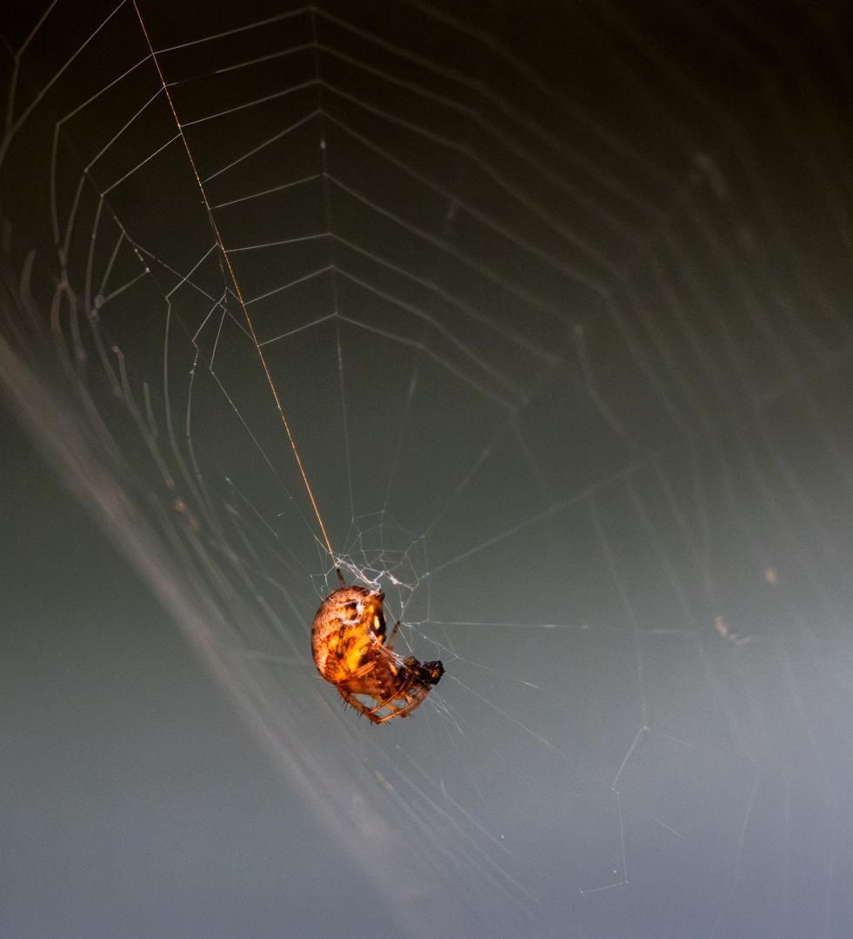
lens-to-spider seen at (367,655) distance: 11 cm
